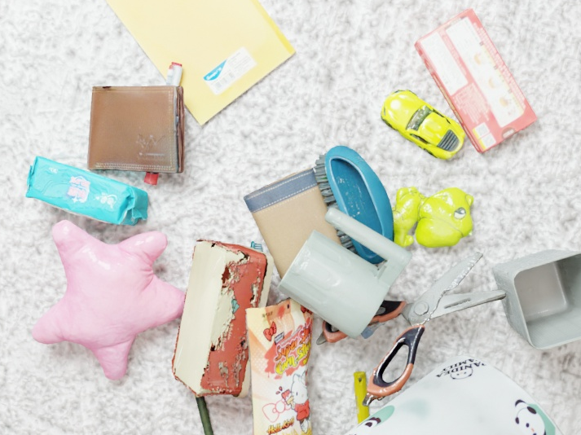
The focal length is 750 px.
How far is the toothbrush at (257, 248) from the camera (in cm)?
89.4
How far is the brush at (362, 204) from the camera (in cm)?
85.3
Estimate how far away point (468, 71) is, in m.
0.859
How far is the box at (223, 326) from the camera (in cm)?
84.4
